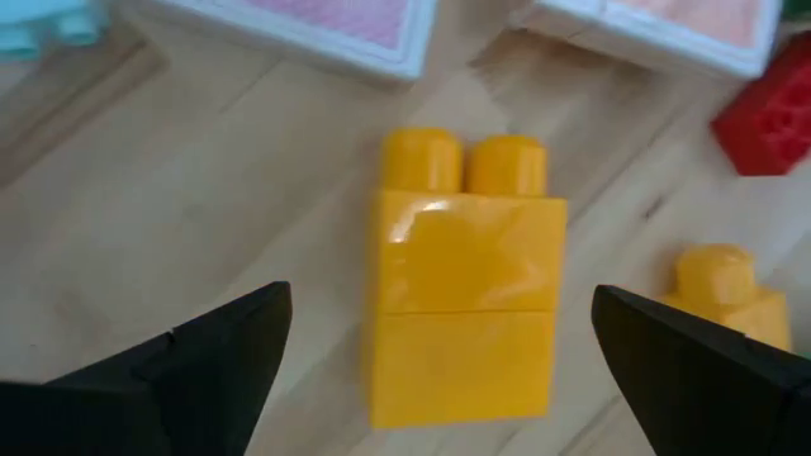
### Given that the yellow-orange two-stud block at column 466, row 279 won't move, must the smaller yellow-orange block at column 725, row 302 go left or right to reach it?
A) right
B) left
B

### What's the sideways direction that gets the gripper clear of the red block at column 768, row 120?
A) left
B) right
A

### If the robot picked up the red block at column 768, row 120 and carried it over to the smaller yellow-orange block at column 725, row 302, would it move up or down in the image?
A) down
B) up
A

### Down or up in the picture: which way must the red block at column 768, row 120 go to end up at the yellow-orange two-stud block at column 466, row 279?
A) up
B) down
B

